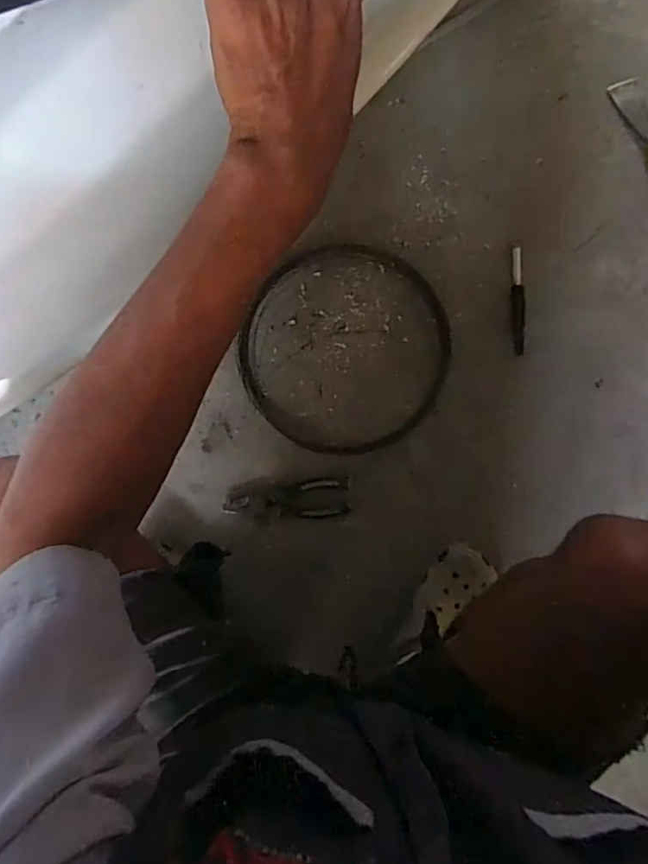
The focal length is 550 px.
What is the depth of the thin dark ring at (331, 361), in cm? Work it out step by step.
Edges: (236, 349), (452, 349)
Physical size across the line of sight ≈ 30.1 cm
Size in pixels = 452 − 236 = 216 px
Depth = focal length × physical size ÷ size in pixels = 550 × 30.1 ÷ 216 = 76.6 cm
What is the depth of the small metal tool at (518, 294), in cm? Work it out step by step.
Edges: (518, 245), (517, 356)
Physical size across the line of sight ≈ 15.5 cm
Size in pixels = √((518 − 517)² + (356 − 245)²) = 111 px
Depth = focal length × physical size ÷ size in pixels = 550 × 15.5 ÷ 111 = 76.8 cm
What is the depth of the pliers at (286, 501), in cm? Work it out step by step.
Edges: (223, 504), (349, 496)
Physical size across the line of sight ≈ 17.3 cm
Size in pixels = √((349 − 223)² + (504 − 496)²) = 126 px
Depth = focal length × physical size ÷ size in pixels = 550 × 17.3 ÷ 126 = 75.5 cm
